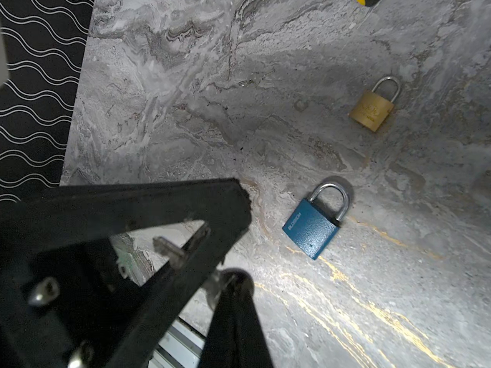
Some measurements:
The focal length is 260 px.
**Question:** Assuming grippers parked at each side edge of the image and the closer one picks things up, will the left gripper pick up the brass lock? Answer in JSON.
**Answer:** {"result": "no"}

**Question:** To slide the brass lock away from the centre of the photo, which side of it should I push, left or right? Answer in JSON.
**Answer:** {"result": "left"}

